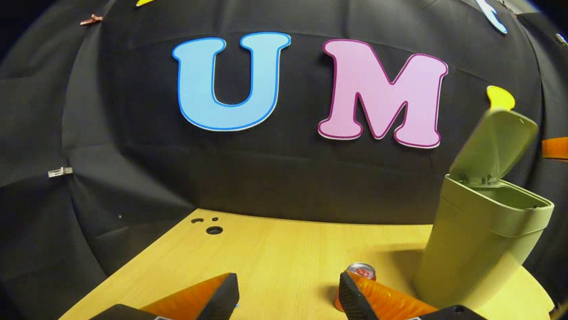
How much farther off is the surface at (136, 174) than the surface at (335, 285)? Measure in mm.
=> 252
How much farther off is the surface at (254, 214) than the surface at (405, 103)? Measure in mm.
=> 203
How much farther off is the surface at (196, 223) than the surface at (370, 120)? Measure in mm.
=> 116
What's the distance between the surface at (405, 103) and the surface at (196, 223)? Measure in mm.
=> 760
distance camera the surface at (447, 226)
Measure in mm.
=> 290
How far off is the surface at (136, 174) from the surface at (447, 226)? Measure in mm.
=> 893
Between the surface at (370, 120) and the surface at (335, 285), what's the distance? Measure in mm.
=> 471
